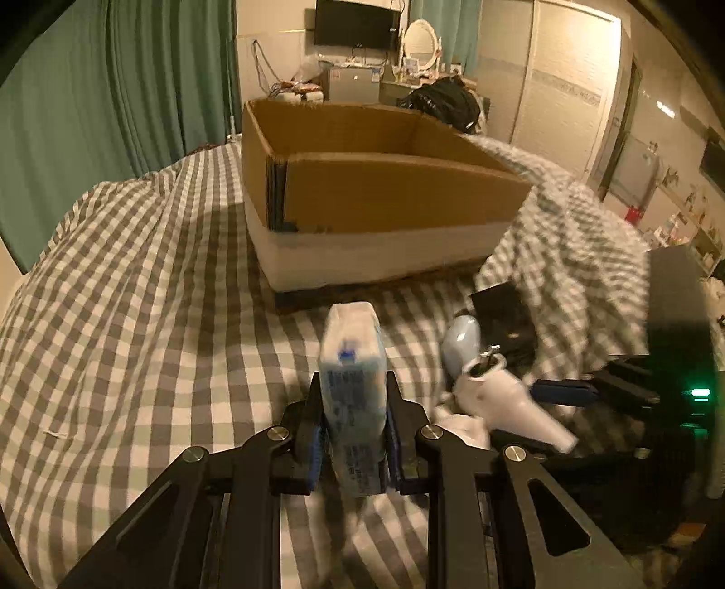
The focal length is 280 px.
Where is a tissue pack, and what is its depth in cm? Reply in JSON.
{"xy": [351, 376], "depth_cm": 7.7}
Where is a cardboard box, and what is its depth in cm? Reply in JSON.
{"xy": [362, 190], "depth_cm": 13.2}
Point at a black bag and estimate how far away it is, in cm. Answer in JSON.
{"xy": [442, 102], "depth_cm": 105.9}
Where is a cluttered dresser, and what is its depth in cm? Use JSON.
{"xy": [353, 83], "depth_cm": 143.3}
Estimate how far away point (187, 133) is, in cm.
152.0
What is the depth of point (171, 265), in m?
0.200
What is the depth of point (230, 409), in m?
0.106
